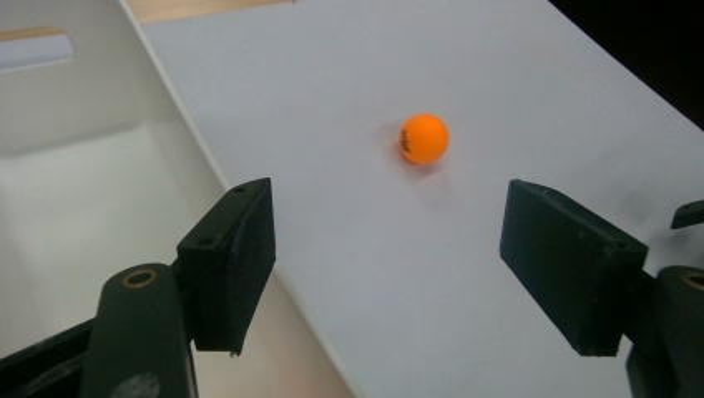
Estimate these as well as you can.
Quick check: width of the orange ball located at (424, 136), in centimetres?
Roughly 3.9 cm.

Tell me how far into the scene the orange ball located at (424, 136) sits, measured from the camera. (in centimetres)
28.1 cm or so.

